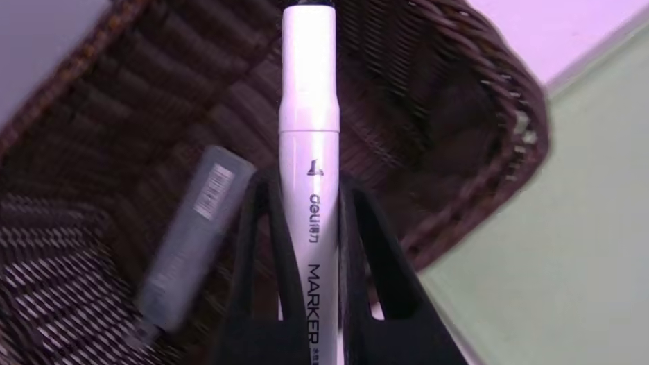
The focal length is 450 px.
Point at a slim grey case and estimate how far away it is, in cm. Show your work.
Location: (193, 241)
Opposite edges: (141, 347), (234, 155)
Apparent size = sqrt((234 - 141)^2 + (347 - 155)^2) = 213 px
Real size ≈ 14.8 cm
Depth = focal length * real size / apparent size = 450 * 14.8 / 213 = 31.3 cm
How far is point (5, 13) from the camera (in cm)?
20.8
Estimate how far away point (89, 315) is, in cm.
29.8
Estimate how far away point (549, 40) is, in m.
0.26
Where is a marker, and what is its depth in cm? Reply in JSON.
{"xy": [310, 106], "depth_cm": 11.8}
